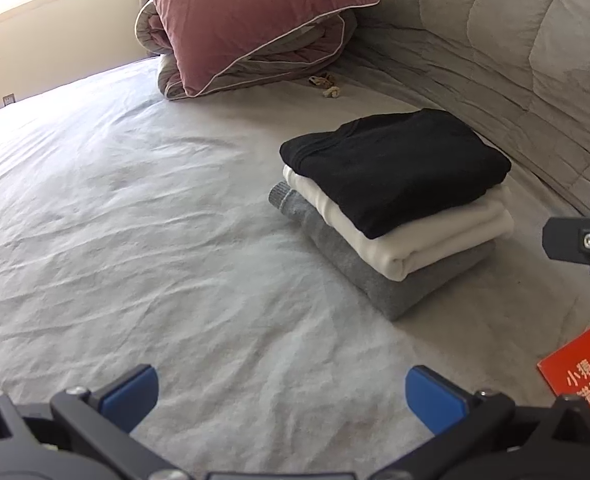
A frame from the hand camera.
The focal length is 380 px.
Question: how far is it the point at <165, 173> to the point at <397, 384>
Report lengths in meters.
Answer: 0.422 m

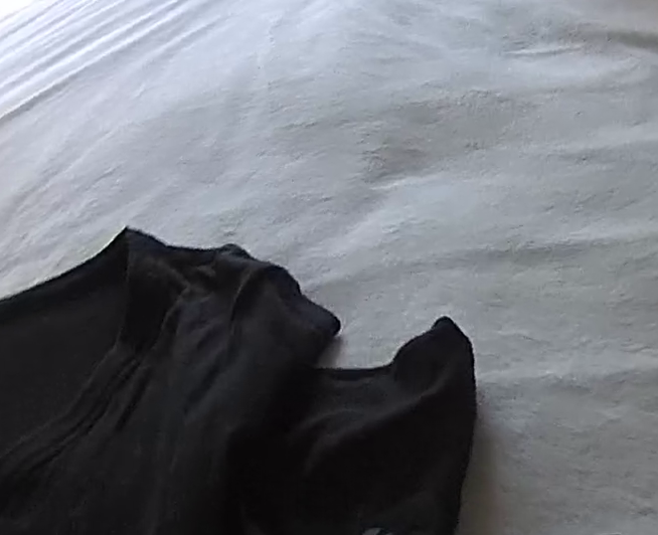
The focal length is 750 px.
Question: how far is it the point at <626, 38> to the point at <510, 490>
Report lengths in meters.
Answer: 0.275 m

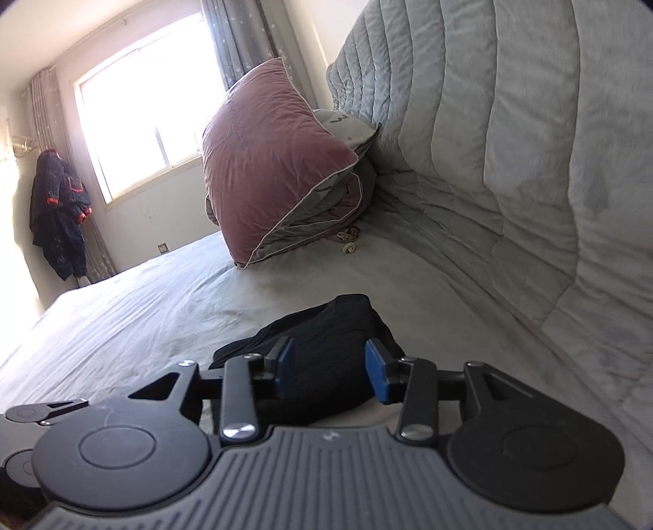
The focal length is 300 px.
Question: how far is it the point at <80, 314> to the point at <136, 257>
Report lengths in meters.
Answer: 1.586 m

